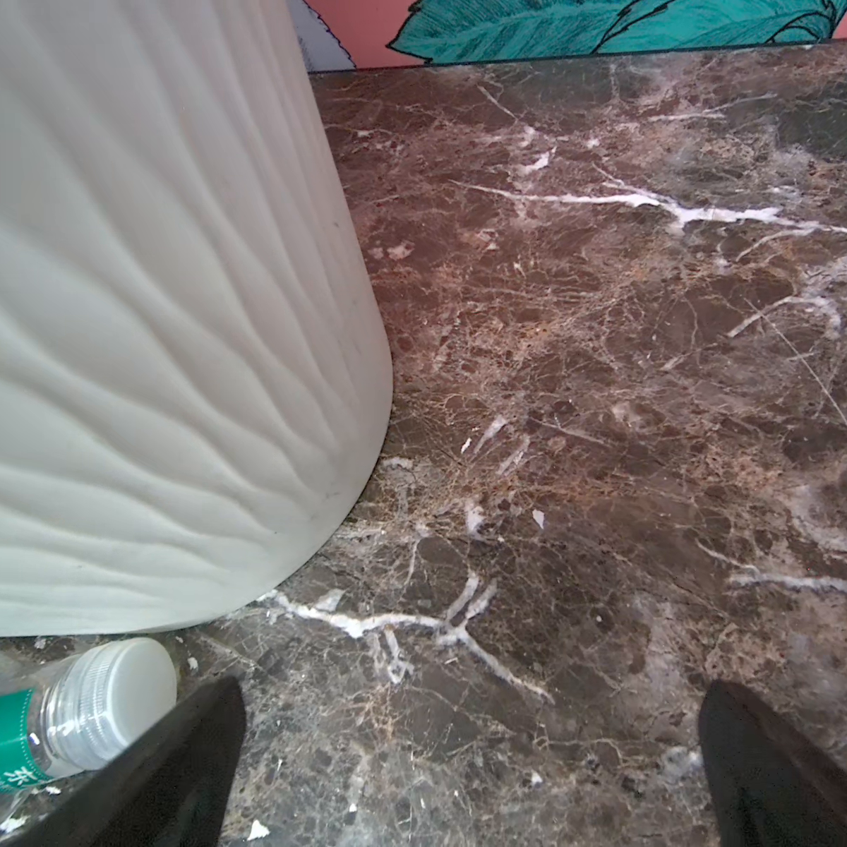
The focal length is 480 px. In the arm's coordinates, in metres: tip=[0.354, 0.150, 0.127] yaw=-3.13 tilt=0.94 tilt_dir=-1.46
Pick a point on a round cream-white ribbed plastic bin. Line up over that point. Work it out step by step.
Round cream-white ribbed plastic bin: pixel (94, 372)
Going straight down, the gripper lands at: (498, 701)
Offset right in the picture ≈ -0.065 m
Offset up in the picture ≈ 0.055 m
Picture right, in the arm's axes = (cos(yaw), sin(yaw)) = (cos(-3.13), sin(-3.13)) = (-1.000, -0.012)
Picture up, in the arm's axes = (-sin(yaw), cos(yaw)) = (0.012, -1.000)
Move = offset right × picture right + offset up × picture up = -0.065 × (-1.000, -0.012) + 0.055 × (0.012, -1.000) = (0.066, -0.054) m
Target = tip + move = (0.354, 0.150) + (0.066, -0.054) = (0.420, 0.096) m
Distance to move = √(0.066² + (-0.054)²) = 0.085 m
Lined up to begin with (within 0.02 m)? 0.085 ≥ 0.02, so no
